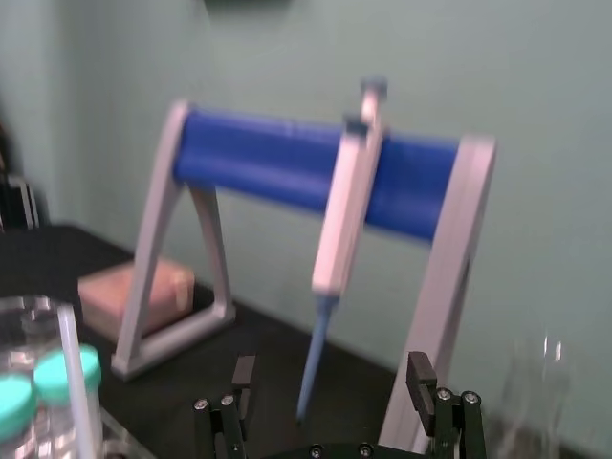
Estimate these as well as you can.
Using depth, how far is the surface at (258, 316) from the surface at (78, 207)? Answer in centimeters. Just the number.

117.4

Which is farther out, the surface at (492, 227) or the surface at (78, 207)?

surface at (78, 207)

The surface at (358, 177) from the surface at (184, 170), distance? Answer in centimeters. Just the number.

19.4

